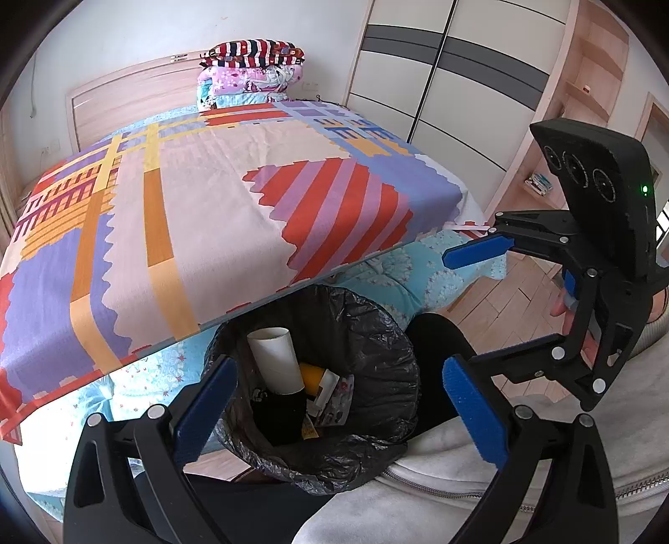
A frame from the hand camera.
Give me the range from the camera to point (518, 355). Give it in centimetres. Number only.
9.9
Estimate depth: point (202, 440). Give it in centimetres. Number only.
6.9
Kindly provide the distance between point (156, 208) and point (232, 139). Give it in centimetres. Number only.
19.9
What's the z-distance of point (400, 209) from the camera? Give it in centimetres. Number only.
30.6
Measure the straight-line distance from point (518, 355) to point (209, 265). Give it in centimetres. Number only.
22.0
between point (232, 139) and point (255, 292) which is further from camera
point (232, 139)
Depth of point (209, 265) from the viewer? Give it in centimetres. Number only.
19.1
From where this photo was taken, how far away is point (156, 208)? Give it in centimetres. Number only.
21.4
